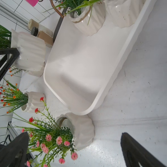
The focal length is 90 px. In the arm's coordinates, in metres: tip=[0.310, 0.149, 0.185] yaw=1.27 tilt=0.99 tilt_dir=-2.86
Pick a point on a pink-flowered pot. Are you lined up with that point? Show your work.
Pink-flowered pot: at (81, 131)
Where the gripper would land if lowered straight down: (121, 125)
Offset right in the image: about -0.074 m
Offset up in the image: about -0.012 m
Image right, in the arm's axes = (cos(yaw), sin(yaw)) = (cos(1.27), sin(1.27)) = (0.296, 0.955)
Image up, in the arm's axes = (-sin(yaw), cos(yaw)) = (-0.955, 0.296)
Move = offset right * image right + offset up * image up = -0.074 * (0.296, 0.955) + (-0.012) * (-0.955, 0.296) = (-0.010, -0.074) m
New position = tip + move = (0.310, 0.149) + (-0.010, -0.074) = (0.300, 0.075) m
Length of the move = sqrt((-0.010)^2 + (-0.074)^2) = 0.075 m
Lined up (within 0.02 m)? 0.075 >= 0.02, so no
